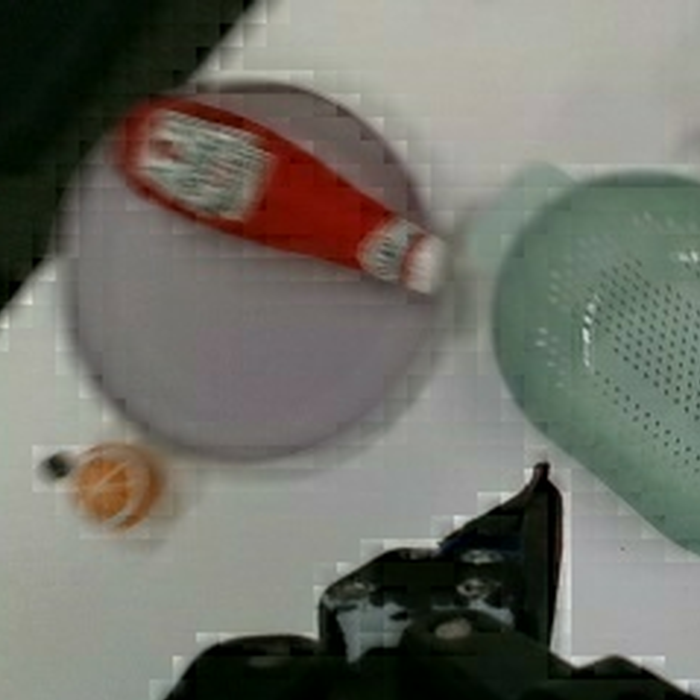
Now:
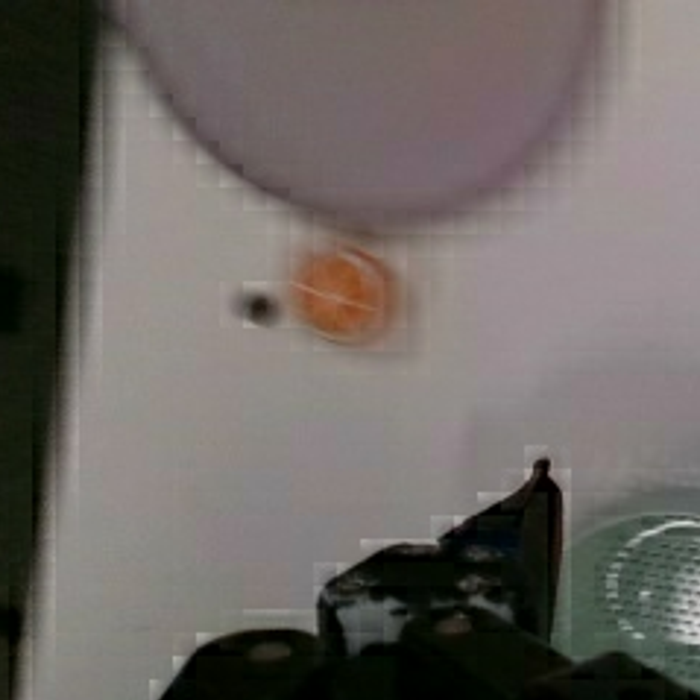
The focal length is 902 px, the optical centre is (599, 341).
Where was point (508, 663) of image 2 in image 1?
on the gripper
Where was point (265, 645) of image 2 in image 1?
on the gripper
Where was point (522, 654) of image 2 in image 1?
on the gripper
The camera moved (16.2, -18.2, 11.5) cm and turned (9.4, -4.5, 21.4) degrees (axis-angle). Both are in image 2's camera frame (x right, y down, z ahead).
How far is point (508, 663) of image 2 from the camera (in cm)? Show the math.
In image 1: it moves with the camera, so can't triangulate
Depth by eye ~ 9.6 cm
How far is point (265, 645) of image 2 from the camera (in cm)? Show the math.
In image 1: it moves with the camera, so can't triangulate
Depth by eye ~ 9.8 cm
